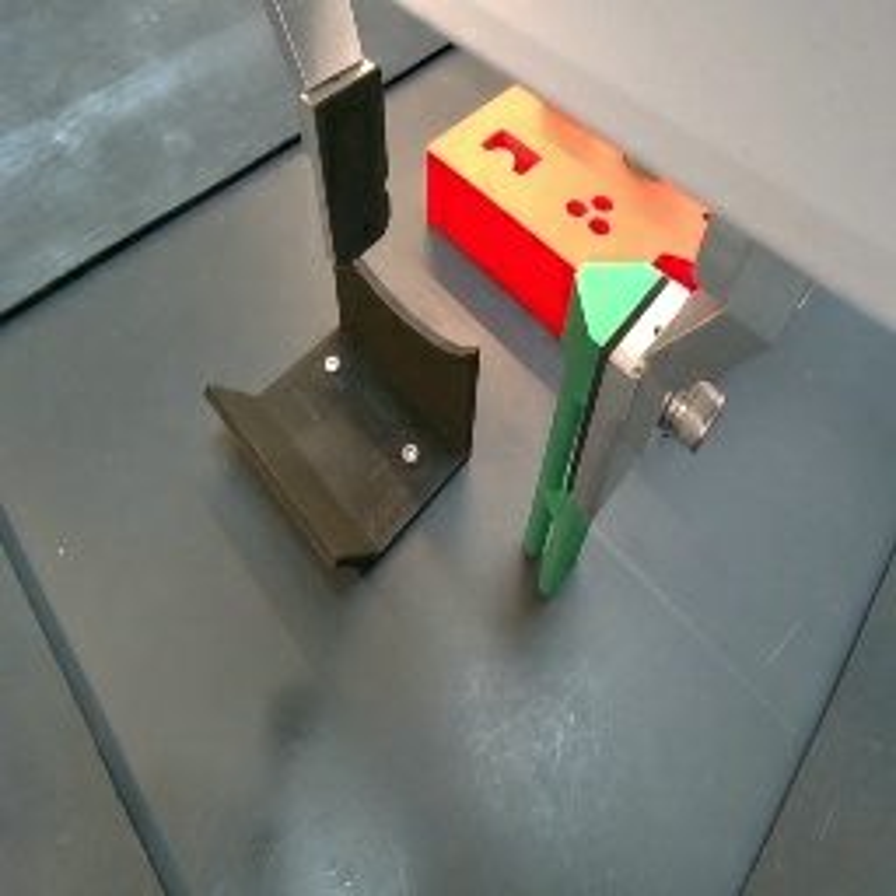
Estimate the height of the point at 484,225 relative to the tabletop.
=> 30 millimetres
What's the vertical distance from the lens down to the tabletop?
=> 281 millimetres
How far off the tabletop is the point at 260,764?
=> 0 millimetres
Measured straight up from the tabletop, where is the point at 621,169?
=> 49 millimetres
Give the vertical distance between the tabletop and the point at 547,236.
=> 50 millimetres
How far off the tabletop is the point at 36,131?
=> 56 millimetres
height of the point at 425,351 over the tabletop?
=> 51 millimetres
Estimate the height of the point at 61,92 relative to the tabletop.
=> 65 millimetres
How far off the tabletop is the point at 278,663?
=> 0 millimetres
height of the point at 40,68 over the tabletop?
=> 75 millimetres
